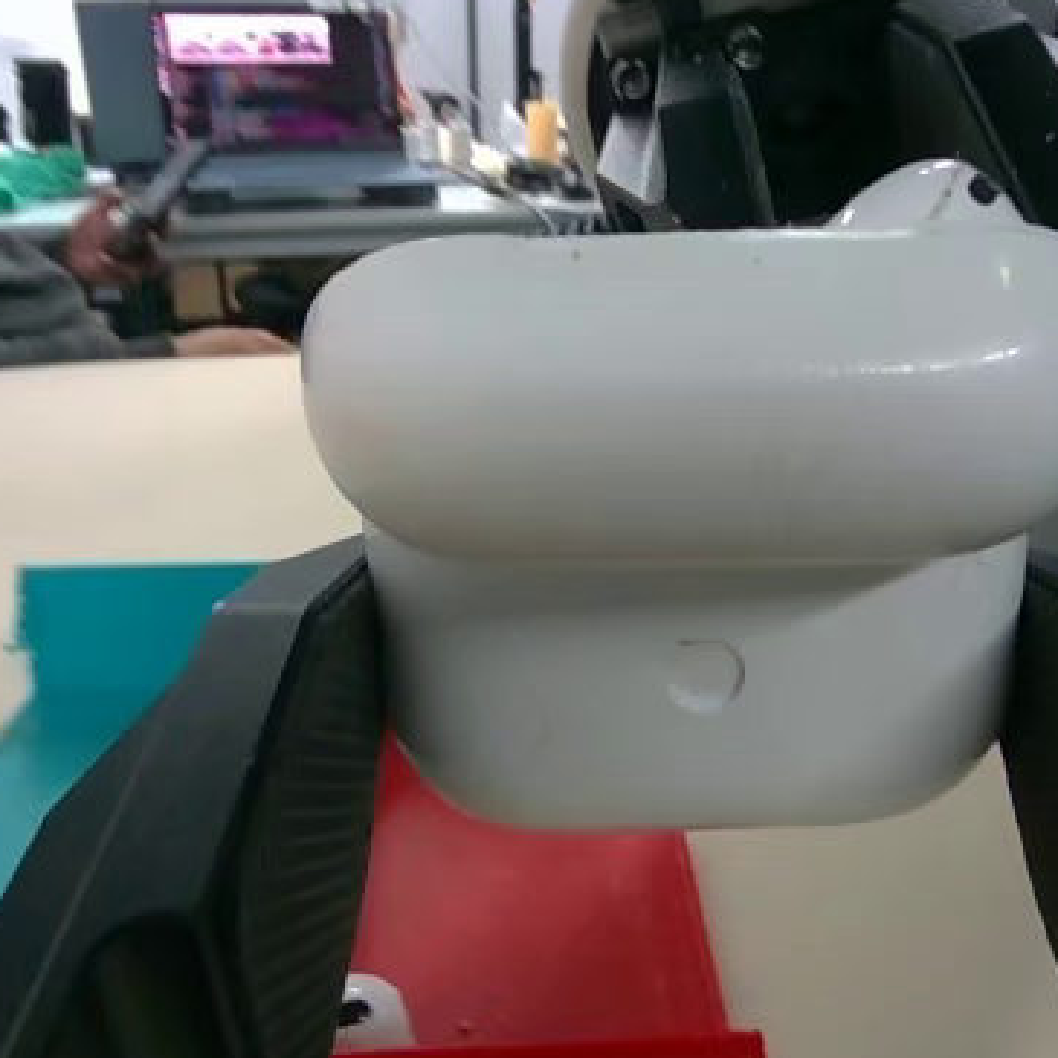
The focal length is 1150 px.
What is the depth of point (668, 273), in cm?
7.5
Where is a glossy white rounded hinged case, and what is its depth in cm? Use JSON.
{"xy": [717, 514], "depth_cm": 7.4}
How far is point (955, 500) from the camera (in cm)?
7.4
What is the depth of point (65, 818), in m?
0.065
